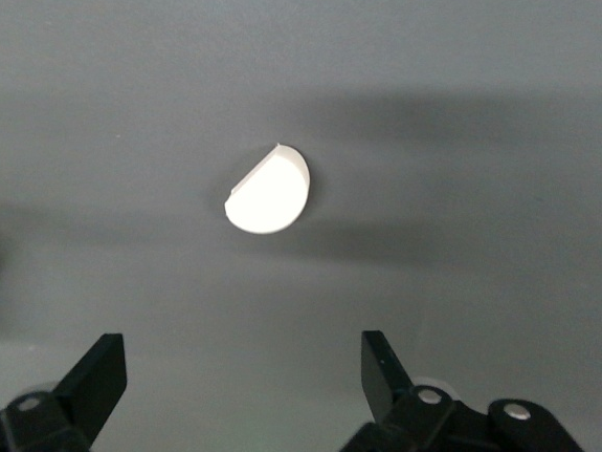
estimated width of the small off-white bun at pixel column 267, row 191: 4.4 cm
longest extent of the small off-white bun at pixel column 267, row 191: 6.3 cm
